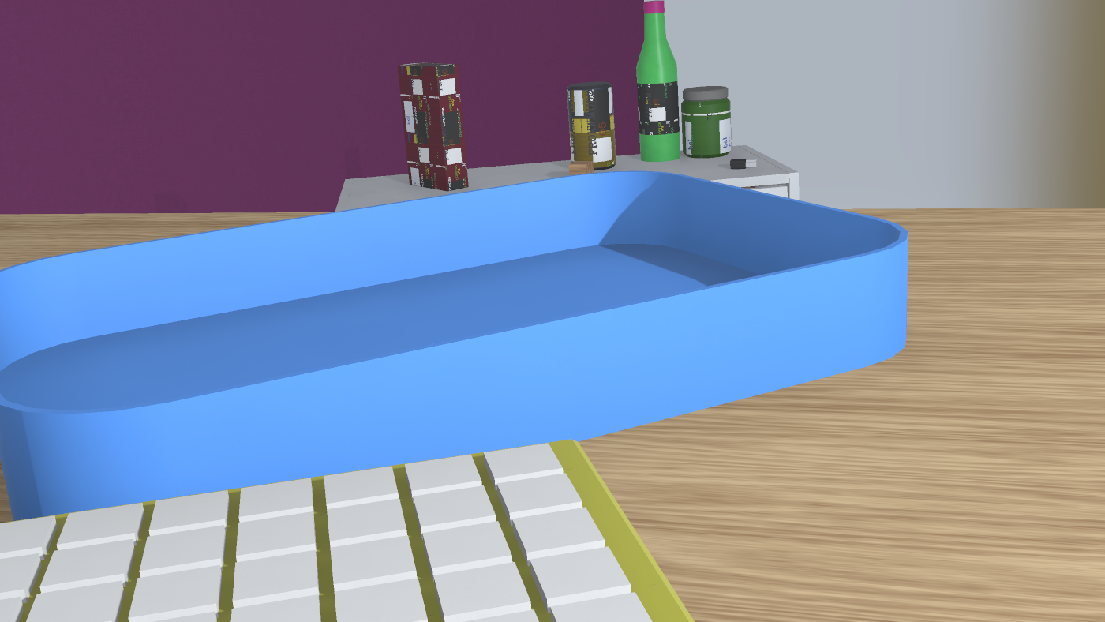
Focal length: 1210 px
Need the farther of point (x=198, y=503) and the tray at (x=420, y=297) from the camera.
Answer:
tray at (x=420, y=297)
How far back from the lens is point (x=616, y=577)? [inches] Leave out the unit.
Answer:
9.0
Which sits closer to the camera, point (x=311, y=458) or point (x=301, y=16), in this frame?
Answer:
point (x=311, y=458)
If I drew a straight line from point (x=198, y=503) to the tray at (x=420, y=297), how long would it be? [inches] Leave out the unit.
Answer:
8.7
Give me the range from the camera to point (x=532, y=235). [inches] Leave out the unit.
Answer:
21.3
what is distance of point (x=729, y=272) to the camera
[inches] Leave out the unit.
Answer:
19.3
